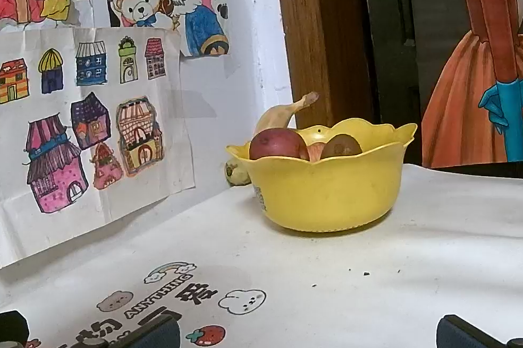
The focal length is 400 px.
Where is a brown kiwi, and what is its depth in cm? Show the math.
Location: (343, 145)
Opposite edges: (324, 147), (359, 143)
Size in pixels = sqrt((359 - 324)^2 + (147 - 143)^2) = 35 px
Physical size ≈ 3.7 cm
Distance from the camera = focal length * physical size / size in pixels = 400 * 3.7 / 35 = 42.3 cm
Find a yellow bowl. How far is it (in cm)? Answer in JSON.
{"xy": [337, 193], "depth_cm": 39.4}
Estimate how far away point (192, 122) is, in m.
0.611
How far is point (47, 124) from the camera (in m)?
0.389
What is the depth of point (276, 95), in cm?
75.8
